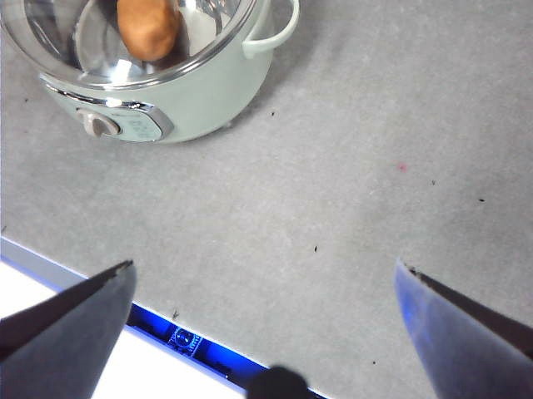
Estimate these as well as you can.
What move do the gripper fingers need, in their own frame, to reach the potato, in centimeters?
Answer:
Left: 11.6 cm, up: 9.8 cm, forward: 27.6 cm.
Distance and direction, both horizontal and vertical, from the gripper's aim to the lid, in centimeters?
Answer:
Left: 20.4 cm, up: 8.3 cm.
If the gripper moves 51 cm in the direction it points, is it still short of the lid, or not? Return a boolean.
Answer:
False
